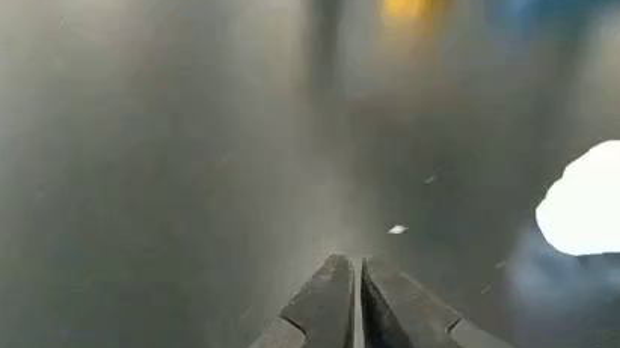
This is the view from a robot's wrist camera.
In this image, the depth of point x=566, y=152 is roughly 12 inches.
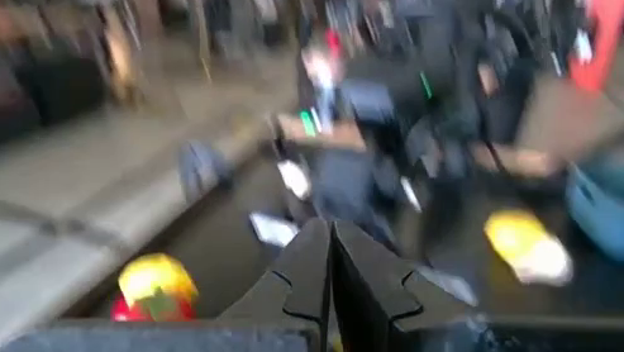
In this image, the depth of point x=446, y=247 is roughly 22 inches.
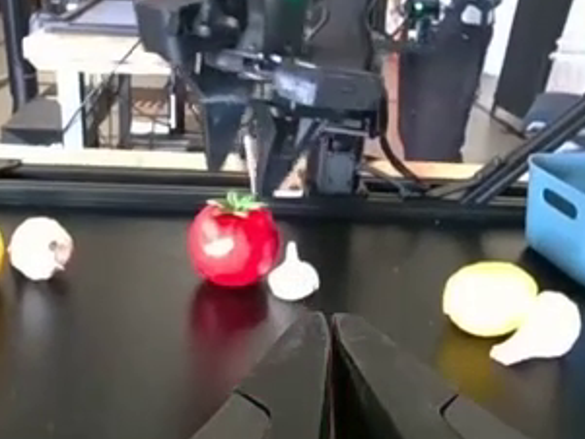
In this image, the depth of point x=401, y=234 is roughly 23 inches.
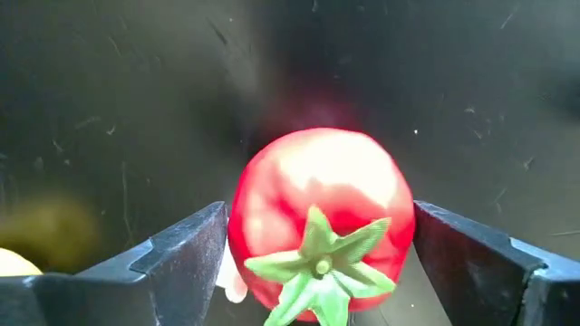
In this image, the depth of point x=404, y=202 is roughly 4 inches.
